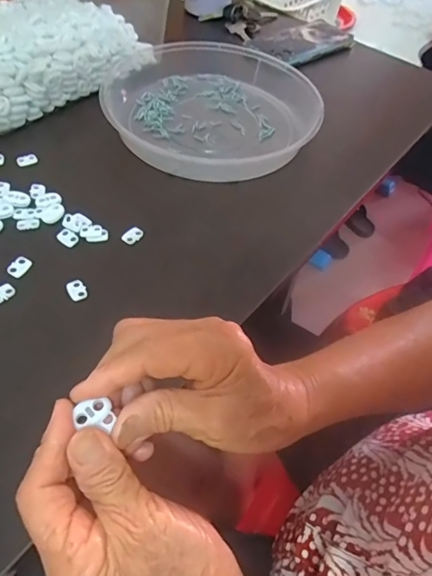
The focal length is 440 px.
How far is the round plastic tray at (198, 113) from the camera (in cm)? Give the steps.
Edges: (100, 106), (323, 106)
True span ~ 24.9 cm
Span in the image = 323 - 100 = 223 px
Depth = focal length * true span / span in the image = 440 * 24.9 / 223 = 49.1 cm
